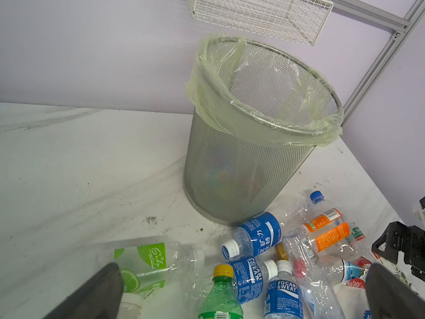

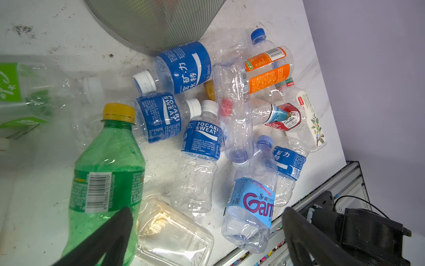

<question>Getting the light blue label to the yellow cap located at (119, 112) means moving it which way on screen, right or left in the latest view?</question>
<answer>left</answer>
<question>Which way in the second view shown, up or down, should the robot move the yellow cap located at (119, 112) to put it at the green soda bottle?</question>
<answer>down</answer>
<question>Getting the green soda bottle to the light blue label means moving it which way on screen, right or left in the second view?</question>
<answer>right</answer>
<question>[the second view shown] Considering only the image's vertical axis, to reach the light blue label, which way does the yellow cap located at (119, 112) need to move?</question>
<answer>down</answer>
